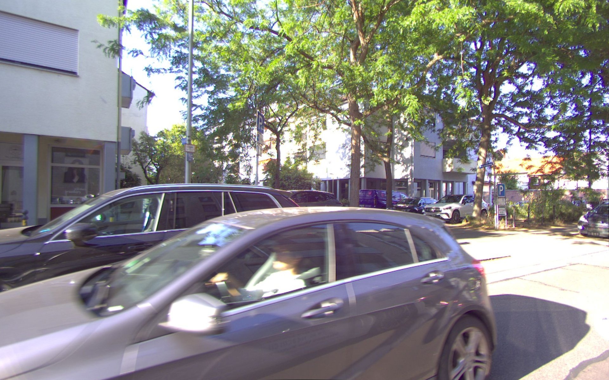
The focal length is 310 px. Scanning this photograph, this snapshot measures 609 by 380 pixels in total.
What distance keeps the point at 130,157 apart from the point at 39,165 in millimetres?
16306

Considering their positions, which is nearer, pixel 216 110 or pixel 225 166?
pixel 216 110

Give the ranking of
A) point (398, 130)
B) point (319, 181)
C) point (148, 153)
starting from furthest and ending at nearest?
1. point (319, 181)
2. point (398, 130)
3. point (148, 153)

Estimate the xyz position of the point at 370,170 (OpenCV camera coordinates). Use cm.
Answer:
(550, -176, 2673)

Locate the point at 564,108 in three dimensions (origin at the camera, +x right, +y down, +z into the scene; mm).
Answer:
(11754, -3680, 14263)

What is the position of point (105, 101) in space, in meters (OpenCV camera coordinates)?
(-6.48, -2.82, 10.05)

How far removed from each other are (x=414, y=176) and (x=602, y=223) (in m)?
17.7

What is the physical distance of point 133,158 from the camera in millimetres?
24189

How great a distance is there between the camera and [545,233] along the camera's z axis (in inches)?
488

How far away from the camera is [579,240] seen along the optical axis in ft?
36.6

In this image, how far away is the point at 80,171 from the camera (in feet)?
38.2

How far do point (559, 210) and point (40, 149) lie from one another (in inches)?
1028

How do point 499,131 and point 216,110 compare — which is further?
point 499,131

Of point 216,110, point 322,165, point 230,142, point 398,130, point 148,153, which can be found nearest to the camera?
point 216,110

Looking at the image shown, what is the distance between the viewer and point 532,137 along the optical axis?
18300mm

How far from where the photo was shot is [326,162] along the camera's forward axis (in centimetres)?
3016

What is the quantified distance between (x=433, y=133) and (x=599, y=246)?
774 inches

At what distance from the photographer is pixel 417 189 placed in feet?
100

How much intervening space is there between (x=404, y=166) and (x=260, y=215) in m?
25.5

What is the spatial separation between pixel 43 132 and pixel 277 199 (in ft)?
29.7

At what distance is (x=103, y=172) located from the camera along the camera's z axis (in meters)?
10.1

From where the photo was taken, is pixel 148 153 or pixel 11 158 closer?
pixel 11 158

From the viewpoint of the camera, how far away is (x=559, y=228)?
14.2 meters
